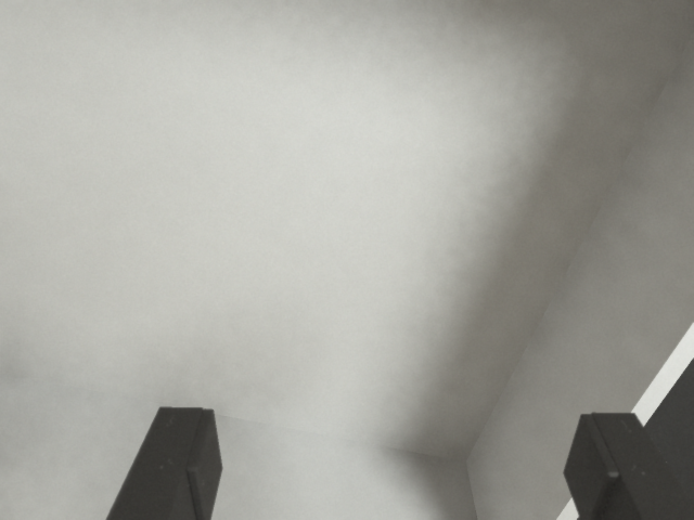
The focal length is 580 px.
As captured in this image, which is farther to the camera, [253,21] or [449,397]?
[449,397]

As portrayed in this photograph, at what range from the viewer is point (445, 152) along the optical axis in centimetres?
19.7

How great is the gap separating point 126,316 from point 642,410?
18.6 cm

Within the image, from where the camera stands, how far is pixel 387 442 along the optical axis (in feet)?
0.88

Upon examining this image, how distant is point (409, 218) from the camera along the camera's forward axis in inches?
8.26

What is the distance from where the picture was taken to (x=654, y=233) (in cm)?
17.4

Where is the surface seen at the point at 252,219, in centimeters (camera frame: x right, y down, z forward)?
(-3.4, -1.5, 21.1)

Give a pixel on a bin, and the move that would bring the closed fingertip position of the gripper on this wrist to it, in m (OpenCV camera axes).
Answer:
[339,245], offset (-0.013, -0.043, 0.093)

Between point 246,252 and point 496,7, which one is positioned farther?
point 246,252

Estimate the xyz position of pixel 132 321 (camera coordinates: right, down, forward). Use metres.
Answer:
(-0.086, 0.025, 0.234)

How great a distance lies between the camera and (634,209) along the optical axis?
0.19m

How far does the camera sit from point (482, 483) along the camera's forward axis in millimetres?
251

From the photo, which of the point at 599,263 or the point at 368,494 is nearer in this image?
the point at 599,263

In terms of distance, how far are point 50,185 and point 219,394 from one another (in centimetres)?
10.9

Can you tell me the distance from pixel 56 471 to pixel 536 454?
0.18 meters

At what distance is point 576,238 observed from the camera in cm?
21.3

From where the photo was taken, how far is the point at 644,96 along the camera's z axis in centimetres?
18.7

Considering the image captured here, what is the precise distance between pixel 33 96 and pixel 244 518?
16.6 cm
